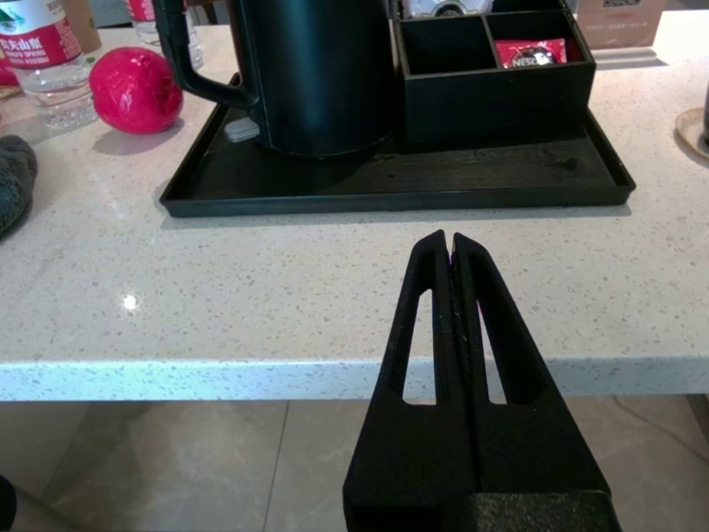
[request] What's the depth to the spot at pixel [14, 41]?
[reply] approximately 18.6 in
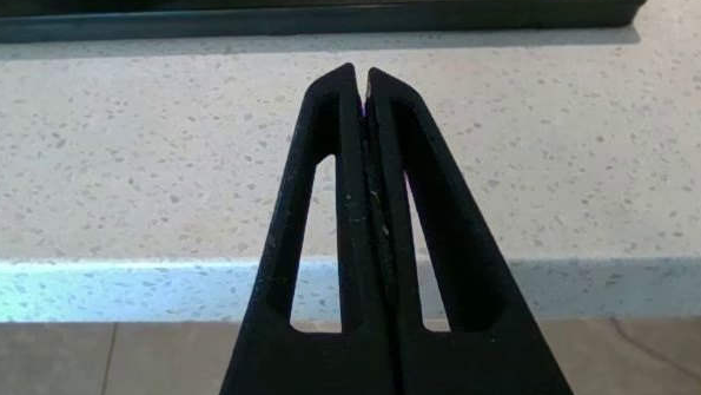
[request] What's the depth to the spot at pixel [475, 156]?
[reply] approximately 12.9 in
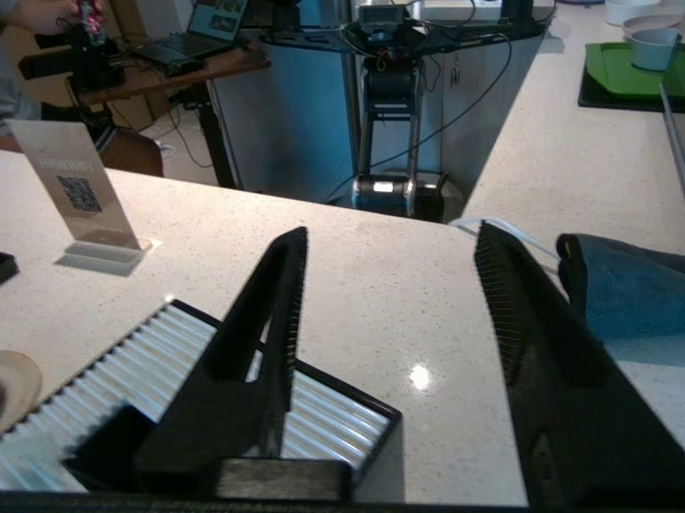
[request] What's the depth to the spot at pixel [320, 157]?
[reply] approximately 71.3 in
